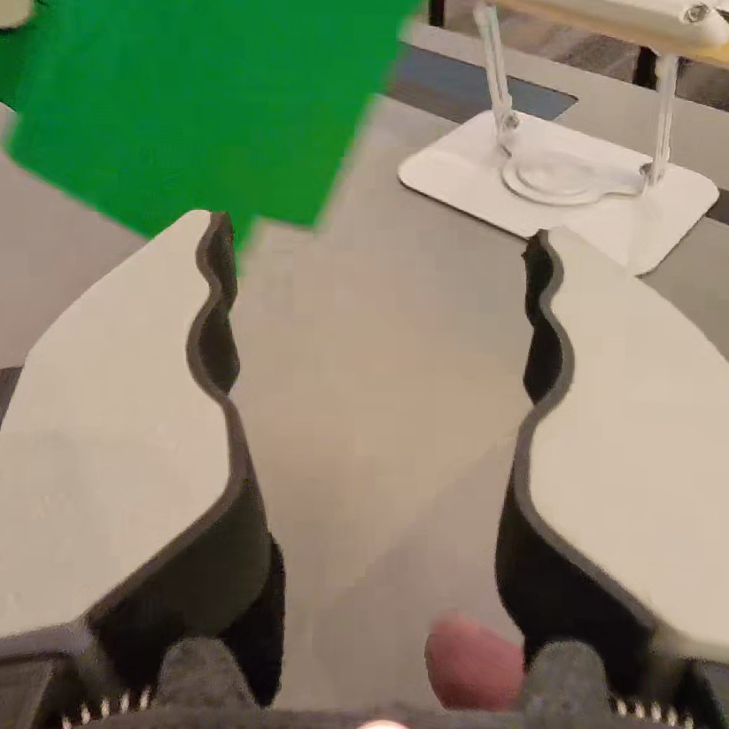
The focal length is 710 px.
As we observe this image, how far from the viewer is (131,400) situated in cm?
8.6

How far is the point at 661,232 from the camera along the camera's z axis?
0.52 metres

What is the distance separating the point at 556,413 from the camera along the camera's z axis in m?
0.09

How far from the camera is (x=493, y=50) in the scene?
54.2 centimetres

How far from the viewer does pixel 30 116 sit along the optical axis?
0.545 feet

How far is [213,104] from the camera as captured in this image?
0.613ft
